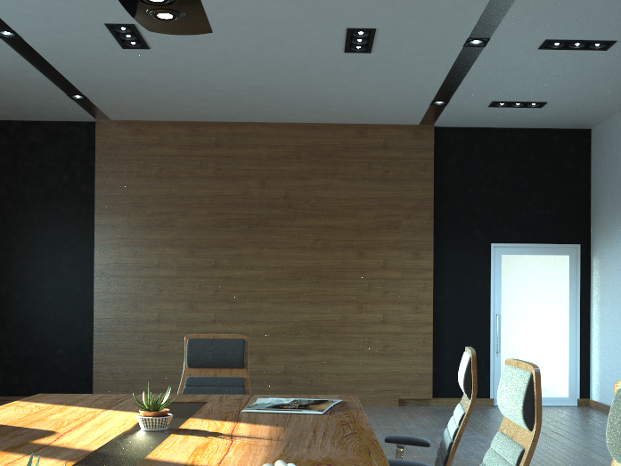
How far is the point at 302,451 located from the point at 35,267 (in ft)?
28.2

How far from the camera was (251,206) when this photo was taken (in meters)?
10.4

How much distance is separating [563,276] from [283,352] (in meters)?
3.87

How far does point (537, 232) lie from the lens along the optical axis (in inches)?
413

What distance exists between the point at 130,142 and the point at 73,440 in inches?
316

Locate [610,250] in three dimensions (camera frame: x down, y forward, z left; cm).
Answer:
(22, 974, -375)

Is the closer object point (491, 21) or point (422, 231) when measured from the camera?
point (491, 21)

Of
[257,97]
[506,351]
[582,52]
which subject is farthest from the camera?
[506,351]

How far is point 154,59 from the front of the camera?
7.97 meters

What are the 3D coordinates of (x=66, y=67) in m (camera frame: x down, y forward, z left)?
(-1.67, 8.29, 2.47)

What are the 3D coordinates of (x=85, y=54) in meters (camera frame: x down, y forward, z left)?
(-1.71, 7.88, 2.17)

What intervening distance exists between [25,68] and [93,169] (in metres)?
2.39

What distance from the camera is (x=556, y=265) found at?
10.5 m

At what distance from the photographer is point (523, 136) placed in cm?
1060

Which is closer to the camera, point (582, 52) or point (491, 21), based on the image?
point (491, 21)

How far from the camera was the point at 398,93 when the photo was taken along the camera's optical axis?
903 cm

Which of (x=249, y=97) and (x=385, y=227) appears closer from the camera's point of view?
(x=249, y=97)

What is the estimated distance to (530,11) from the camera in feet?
21.4

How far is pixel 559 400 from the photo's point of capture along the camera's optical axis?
10267 mm

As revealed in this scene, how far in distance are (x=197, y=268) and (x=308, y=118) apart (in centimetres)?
242

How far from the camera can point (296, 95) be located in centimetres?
922

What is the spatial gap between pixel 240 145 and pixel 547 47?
4.44 m

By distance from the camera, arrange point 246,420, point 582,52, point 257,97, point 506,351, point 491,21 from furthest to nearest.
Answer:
point 506,351 > point 257,97 > point 582,52 > point 491,21 > point 246,420
